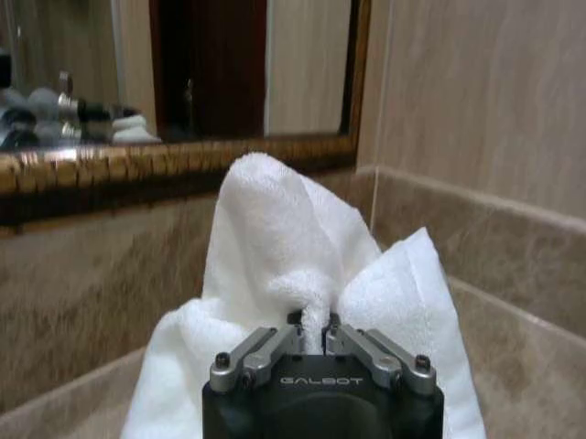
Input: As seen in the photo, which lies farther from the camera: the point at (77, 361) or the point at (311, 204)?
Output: The point at (77, 361) is further away.
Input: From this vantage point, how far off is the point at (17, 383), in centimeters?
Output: About 26.5 cm from the camera.
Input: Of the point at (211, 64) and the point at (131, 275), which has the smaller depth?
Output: The closer one is the point at (131, 275).
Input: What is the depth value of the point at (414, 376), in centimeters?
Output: Roughly 12.6 cm from the viewpoint.
